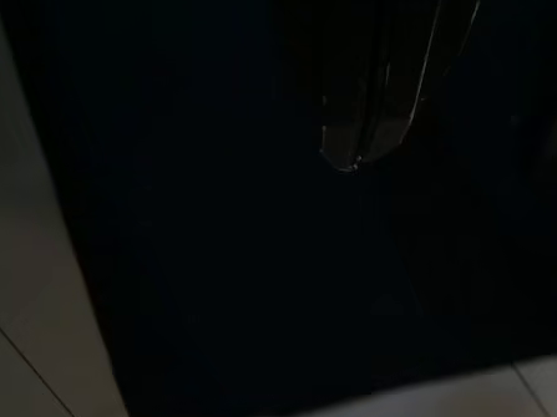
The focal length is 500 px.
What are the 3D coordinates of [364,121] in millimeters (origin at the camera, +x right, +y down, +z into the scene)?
(15, -15, 86)

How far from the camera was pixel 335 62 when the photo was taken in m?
0.07

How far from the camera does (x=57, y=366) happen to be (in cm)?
84.3

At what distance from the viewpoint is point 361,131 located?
0.290 feet

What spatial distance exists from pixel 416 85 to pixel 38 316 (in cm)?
89.3

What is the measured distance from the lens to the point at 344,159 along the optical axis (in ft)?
0.33

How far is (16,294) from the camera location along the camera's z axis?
33.21 inches

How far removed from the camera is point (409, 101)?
8.0 cm

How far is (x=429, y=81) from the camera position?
7.7cm

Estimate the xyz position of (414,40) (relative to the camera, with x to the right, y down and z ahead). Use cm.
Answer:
(2.0, -2.4, 7.0)

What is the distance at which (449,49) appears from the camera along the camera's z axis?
0.07 m

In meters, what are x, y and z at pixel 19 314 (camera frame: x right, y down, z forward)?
(-0.430, 0.177, 0.845)

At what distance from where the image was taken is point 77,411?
863mm
